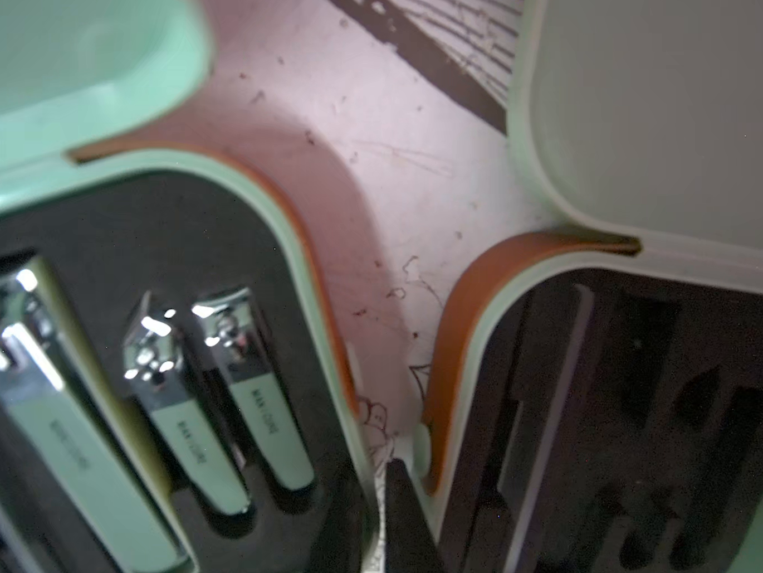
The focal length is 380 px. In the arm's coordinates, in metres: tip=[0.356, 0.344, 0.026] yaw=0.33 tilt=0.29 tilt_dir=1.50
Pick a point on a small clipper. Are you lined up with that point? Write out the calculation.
Small clipper: at (226, 314)
Spot straight below the gripper: (375, 484)
Error right in the image ≈ -0.032 m
Error up in the image ≈ 0.045 m
Image right, in the arm's axes = (cos(yaw), sin(yaw)) = (cos(0.33), sin(0.33)) = (0.946, 0.324)
Image up, in the arm's axes = (-sin(yaw), cos(yaw)) = (-0.324, 0.946)
Move = error right × image right + error up × image up = -0.032 × (0.946, 0.324) + 0.045 × (-0.324, 0.946) = (-0.045, 0.032) m
Target = tip + move = (0.356, 0.344) + (-0.045, 0.032) = (0.311, 0.376) m
Distance to move = √((-0.045)² + 0.032²) = 0.055 m
Lined up (within 0.02 m)? 0.055 ≥ 0.02, so no
